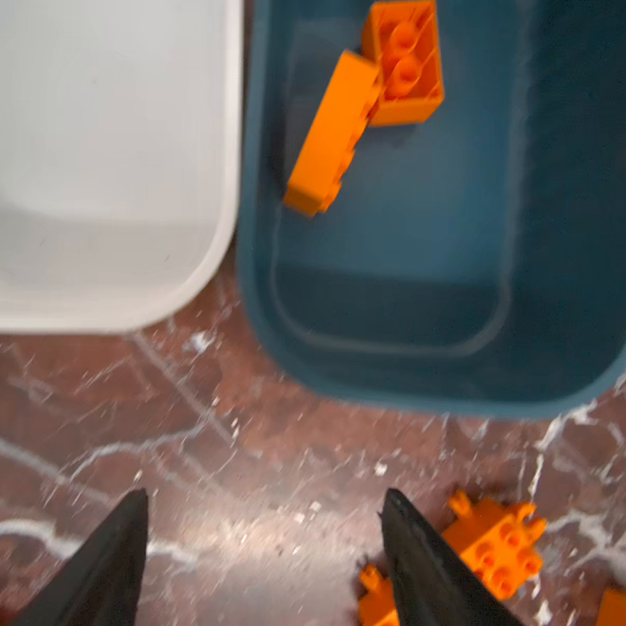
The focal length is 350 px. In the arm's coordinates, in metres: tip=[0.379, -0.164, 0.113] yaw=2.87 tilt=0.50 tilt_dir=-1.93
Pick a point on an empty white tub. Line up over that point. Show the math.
Empty white tub: at (36, 322)
Going straight down, the gripper lands at: (251, 413)
Gap right in the image ≈ -0.082 m
Gap up in the image ≈ 0.048 m
Image right, in the arm's axes = (cos(yaw), sin(yaw)) = (cos(2.87), sin(2.87)) = (-0.963, 0.268)
Image up, in the arm's axes = (-sin(yaw), cos(yaw)) = (-0.268, -0.963)
Move = gap right * image right + gap up * image up = -0.082 * (-0.963, 0.268) + 0.048 * (-0.268, -0.963) = (0.066, -0.068) m
Target = tip + move = (0.379, -0.164) + (0.066, -0.068) = (0.445, -0.232) m
Length of the move = sqrt(0.066^2 + (-0.068)^2) = 0.095 m
Lined up already (within 0.02 m)? 0.095 >= 0.02, so no
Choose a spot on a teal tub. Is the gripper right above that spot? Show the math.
Teal tub: at (441, 398)
Going straight down, the gripper lands at: (251, 413)
Gap right in the image ≈ 0.072 m
Gap up in the image ≈ 0.020 m
Image right, in the arm's axes = (cos(yaw), sin(yaw)) = (cos(2.87), sin(2.87)) = (-0.963, 0.268)
Image up, in the arm's axes = (-sin(yaw), cos(yaw)) = (-0.268, -0.963)
Move = gap right * image right + gap up * image up = 0.072 * (-0.963, 0.268) + 0.020 * (-0.268, -0.963) = (-0.075, 0.000) m
Target = tip + move = (0.379, -0.164) + (-0.075, 0.000) = (0.304, -0.164) m
Length of the move = sqrt((-0.075)^2 + 0.000^2) = 0.075 m
Lined up (within 0.02 m)? 0.075 >= 0.02, so no
